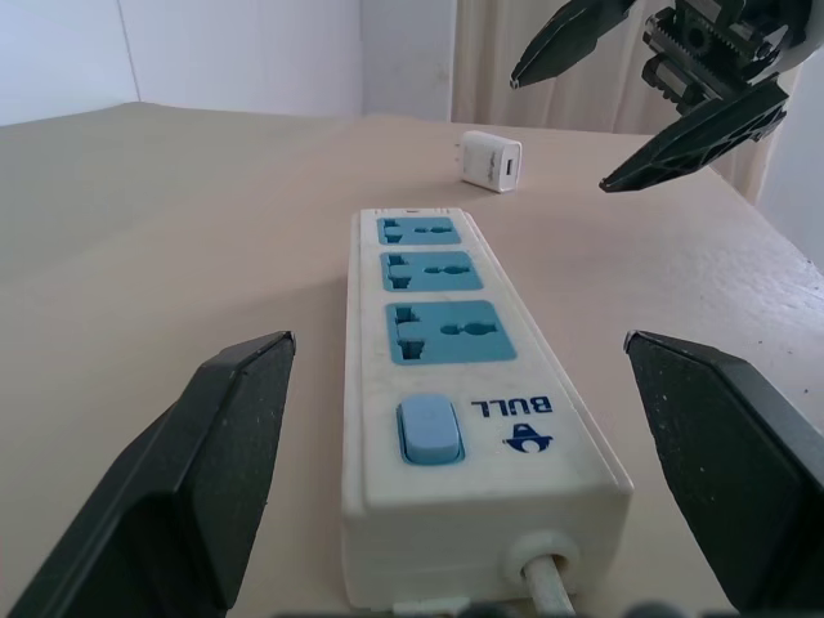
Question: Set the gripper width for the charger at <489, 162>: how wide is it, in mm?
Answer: About 46 mm, judging by the image.

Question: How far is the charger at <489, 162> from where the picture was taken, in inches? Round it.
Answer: Close to 15 in.

